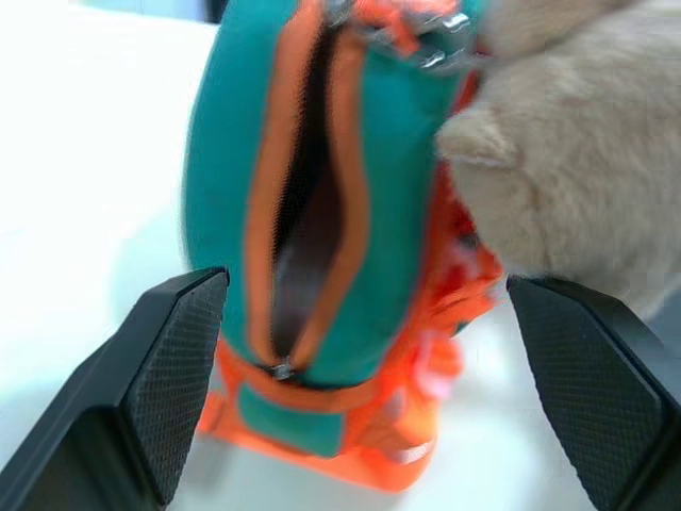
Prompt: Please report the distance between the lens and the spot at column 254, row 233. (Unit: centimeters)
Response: Approximately 11.9 cm.

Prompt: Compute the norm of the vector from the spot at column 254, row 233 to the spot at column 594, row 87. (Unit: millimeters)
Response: Approximately 88 mm.

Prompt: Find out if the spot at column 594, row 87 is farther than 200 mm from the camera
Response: No.

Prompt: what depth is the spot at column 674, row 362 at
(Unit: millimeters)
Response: Approximately 63 mm.

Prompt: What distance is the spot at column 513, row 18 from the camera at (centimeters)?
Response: Approximately 9.6 cm.

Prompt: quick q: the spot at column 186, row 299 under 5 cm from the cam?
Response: No.

